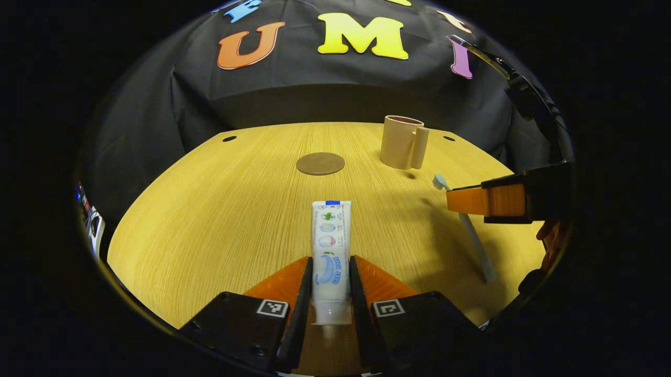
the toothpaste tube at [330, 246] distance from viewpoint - 13.3 cm
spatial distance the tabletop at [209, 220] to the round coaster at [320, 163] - 21.9 cm
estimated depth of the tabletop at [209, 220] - 18.5 cm
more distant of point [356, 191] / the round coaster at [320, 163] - the round coaster at [320, 163]
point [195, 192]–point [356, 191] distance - 28.8 cm
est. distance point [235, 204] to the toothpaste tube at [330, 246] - 16.5 cm
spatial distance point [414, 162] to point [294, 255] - 25.0 cm
